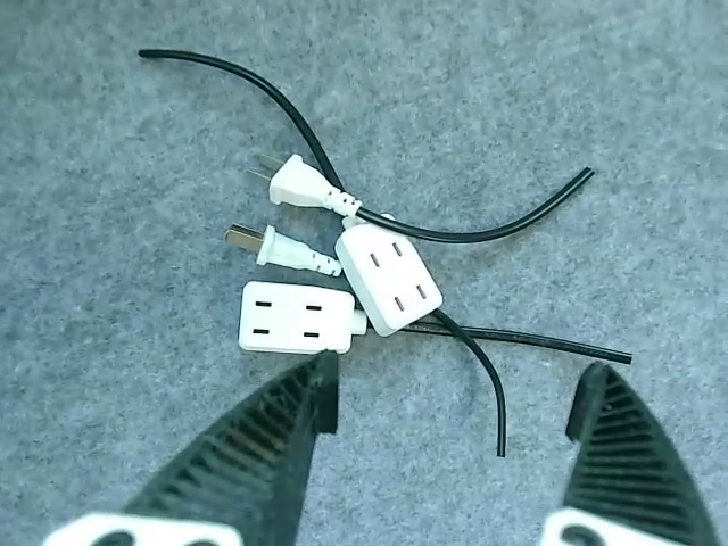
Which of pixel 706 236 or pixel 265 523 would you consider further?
pixel 706 236

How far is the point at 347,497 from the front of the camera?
9.70 inches

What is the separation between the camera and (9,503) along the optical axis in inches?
9.12

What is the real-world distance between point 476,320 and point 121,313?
165mm

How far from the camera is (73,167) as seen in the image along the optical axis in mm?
233

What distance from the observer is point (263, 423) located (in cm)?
10.1

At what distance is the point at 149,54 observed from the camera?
0.763 ft

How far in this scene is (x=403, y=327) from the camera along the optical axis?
0.793ft

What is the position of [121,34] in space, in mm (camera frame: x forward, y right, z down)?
(234, -117, -109)

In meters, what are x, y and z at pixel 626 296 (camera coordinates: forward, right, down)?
(0.254, 0.123, 0.011)

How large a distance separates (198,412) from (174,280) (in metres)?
0.06

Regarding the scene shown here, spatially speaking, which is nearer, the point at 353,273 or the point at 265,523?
the point at 265,523

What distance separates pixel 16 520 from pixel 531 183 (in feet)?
0.94

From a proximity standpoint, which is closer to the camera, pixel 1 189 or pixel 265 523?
pixel 265 523

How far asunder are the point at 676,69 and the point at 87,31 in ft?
0.93

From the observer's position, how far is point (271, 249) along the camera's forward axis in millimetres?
222

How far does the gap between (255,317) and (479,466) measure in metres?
0.13

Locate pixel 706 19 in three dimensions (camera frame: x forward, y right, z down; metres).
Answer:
(0.257, 0.166, -0.128)

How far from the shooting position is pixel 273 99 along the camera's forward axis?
230mm

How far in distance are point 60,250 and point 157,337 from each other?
58 millimetres

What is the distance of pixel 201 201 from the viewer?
238mm
